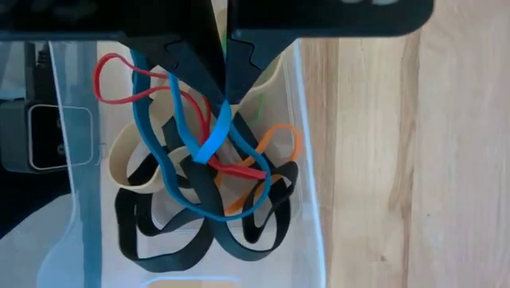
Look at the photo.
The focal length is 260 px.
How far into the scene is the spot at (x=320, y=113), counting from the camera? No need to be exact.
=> 16 centimeters.
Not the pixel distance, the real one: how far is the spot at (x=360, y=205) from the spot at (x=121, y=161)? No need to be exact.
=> 16 centimeters.
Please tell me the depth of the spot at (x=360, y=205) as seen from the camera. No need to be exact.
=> 16 centimeters.
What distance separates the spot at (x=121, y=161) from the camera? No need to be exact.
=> 17 centimeters.
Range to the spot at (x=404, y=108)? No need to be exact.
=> 15 centimeters.
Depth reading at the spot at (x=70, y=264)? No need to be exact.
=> 22 centimeters.
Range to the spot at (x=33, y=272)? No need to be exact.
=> 23 centimeters.
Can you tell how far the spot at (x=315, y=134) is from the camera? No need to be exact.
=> 17 centimeters.
